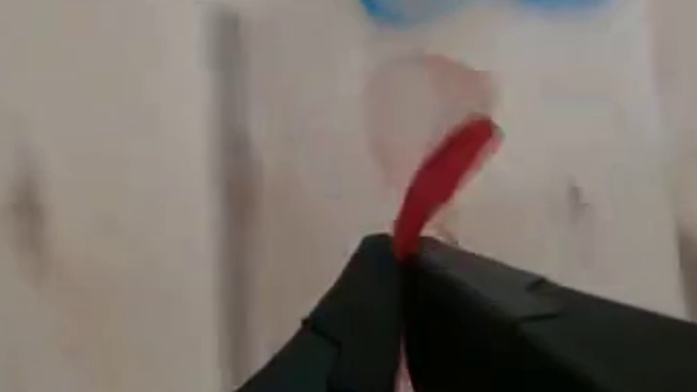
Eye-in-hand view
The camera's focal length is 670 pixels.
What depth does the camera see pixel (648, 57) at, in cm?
It's roughly 20.1 cm from the lens.

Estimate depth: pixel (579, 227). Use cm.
19.5 cm from the camera.

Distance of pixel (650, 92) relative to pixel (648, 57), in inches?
The distance is about 0.4 in.

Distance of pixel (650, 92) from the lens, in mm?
Roughly 200 mm.

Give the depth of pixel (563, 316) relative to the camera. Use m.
Approximately 0.073 m.

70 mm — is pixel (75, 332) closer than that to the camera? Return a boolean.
False

